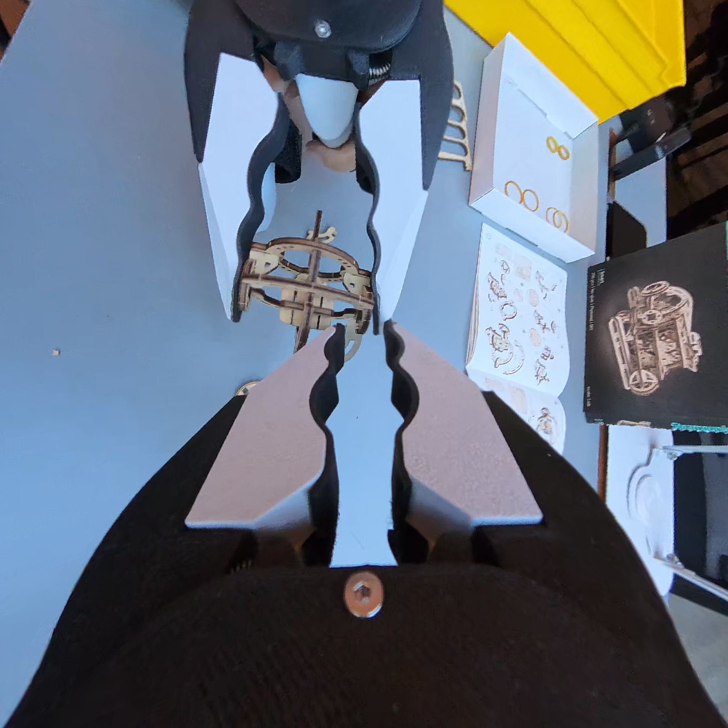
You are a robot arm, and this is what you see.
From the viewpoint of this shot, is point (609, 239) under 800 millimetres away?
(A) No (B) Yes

(B) Yes

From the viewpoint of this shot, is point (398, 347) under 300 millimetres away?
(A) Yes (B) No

(A) Yes

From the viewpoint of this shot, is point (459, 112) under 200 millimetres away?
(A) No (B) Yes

(A) No

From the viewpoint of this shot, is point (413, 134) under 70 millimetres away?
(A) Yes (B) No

(B) No

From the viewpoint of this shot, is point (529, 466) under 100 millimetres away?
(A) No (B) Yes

(B) Yes

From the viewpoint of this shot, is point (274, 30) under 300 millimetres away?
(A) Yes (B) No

(A) Yes

